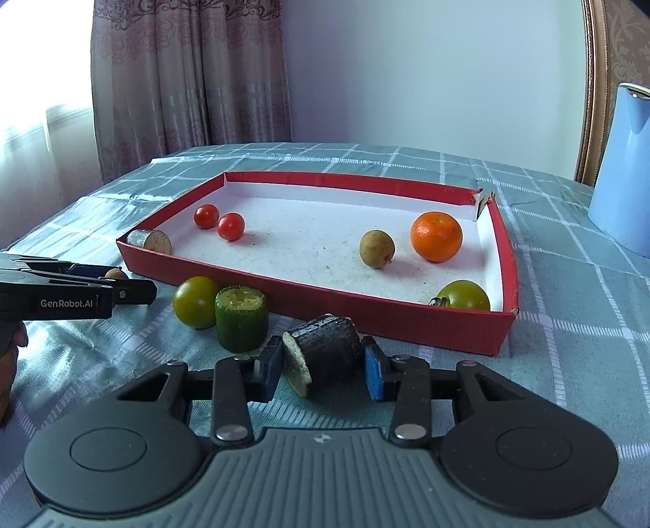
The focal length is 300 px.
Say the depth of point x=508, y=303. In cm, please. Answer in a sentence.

The depth of point x=508, y=303 is 16.0 cm.

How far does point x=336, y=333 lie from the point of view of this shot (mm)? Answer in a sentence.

In this image, the depth of point x=336, y=333 is roughly 129 mm.

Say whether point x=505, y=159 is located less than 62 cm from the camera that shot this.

no

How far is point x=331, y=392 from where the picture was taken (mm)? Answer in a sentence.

Measured from the camera, point x=331, y=392 is 146 mm away.

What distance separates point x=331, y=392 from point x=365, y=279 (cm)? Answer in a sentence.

The actual distance between point x=331, y=392 and point x=365, y=279 is close to 10.3 cm.

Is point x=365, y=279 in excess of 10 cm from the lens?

yes

